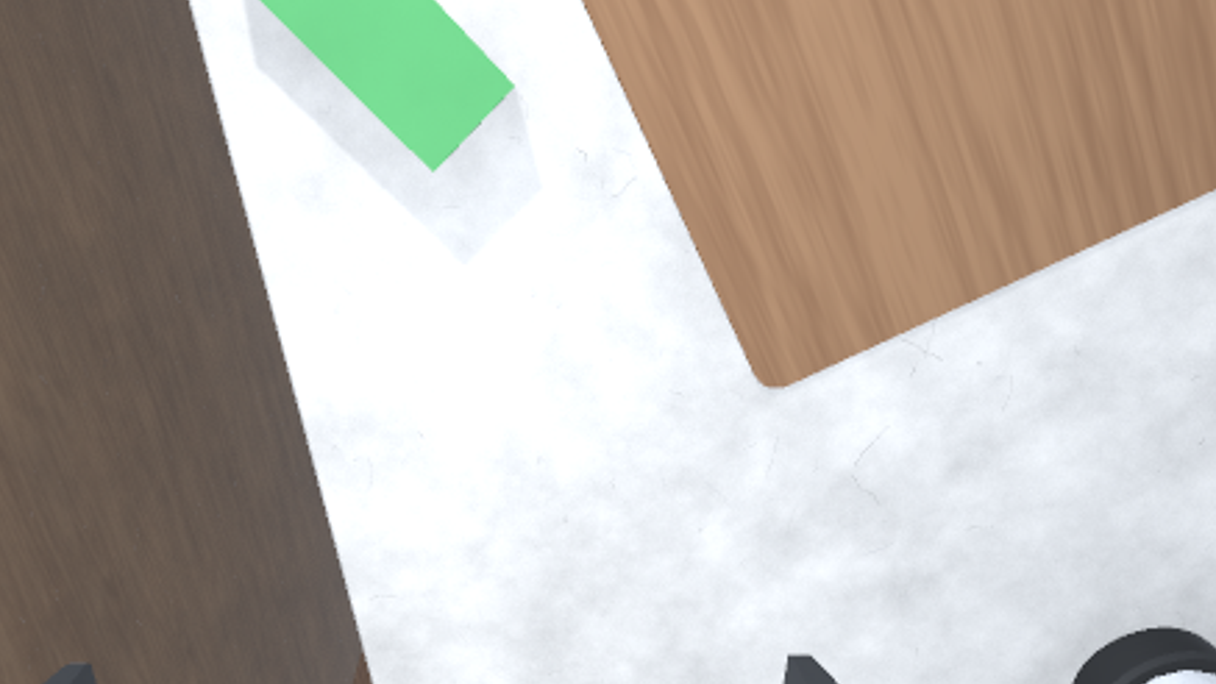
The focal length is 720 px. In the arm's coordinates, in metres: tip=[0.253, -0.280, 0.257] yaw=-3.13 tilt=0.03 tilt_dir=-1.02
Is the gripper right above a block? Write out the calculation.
Block: pixel (360, 9)
Going straight down, the gripper lands at: (496, 249)
Error right in the image: about -0.055 m
Error up in the image: about 0.109 m
Image right, in the arm's axes = (cos(yaw), sin(yaw)) = (cos(-3.13), sin(-3.13)) = (-1.000, -0.012)
Image up, in the arm's axes = (-sin(yaw), cos(yaw)) = (0.012, -1.000)
Move = error right * image right + error up * image up = -0.055 * (-1.000, -0.012) + 0.109 * (0.012, -1.000) = (0.056, -0.108) m
Goal = tip + move = (0.253, -0.280) + (0.056, -0.108) = (0.309, -0.388) m
Distance to move = sqrt(0.056^2 + (-0.108)^2) = 0.122 m
Lined up (within 0.02 m)? 0.122 >= 0.02, so no
